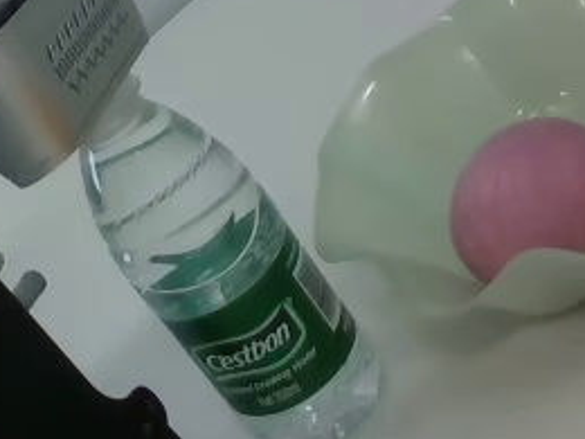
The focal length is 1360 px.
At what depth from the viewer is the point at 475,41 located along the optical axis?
61.2 cm

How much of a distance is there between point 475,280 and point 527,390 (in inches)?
1.95

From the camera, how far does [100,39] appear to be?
41.8cm

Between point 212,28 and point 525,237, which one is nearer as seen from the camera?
point 525,237

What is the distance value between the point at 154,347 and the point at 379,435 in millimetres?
164

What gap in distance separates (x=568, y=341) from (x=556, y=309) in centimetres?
1.2

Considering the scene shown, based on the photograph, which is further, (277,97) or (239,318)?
(277,97)

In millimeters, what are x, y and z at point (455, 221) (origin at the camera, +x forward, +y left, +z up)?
(514, -60, -1)

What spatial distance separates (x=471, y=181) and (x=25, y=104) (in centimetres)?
18.3

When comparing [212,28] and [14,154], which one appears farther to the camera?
[212,28]

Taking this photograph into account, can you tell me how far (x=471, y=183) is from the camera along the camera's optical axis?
0.51 meters

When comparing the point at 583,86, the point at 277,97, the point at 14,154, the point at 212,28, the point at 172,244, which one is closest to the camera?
the point at 14,154

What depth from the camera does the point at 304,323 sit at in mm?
496

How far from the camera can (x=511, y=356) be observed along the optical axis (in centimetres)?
51.0

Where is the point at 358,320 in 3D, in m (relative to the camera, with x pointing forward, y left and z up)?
(0.574, -0.028, -0.042)

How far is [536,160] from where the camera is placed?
493mm

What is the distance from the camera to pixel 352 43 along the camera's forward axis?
2.549ft

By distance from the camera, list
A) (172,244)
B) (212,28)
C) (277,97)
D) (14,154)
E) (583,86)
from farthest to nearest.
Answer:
(212,28) → (277,97) → (583,86) → (172,244) → (14,154)

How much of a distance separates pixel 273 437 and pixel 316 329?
51 mm

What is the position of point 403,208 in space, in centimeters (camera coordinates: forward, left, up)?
(56.8, -4.6, 0.5)

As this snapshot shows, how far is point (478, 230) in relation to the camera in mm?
500

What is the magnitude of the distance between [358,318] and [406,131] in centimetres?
8.5

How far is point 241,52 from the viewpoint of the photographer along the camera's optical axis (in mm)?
850
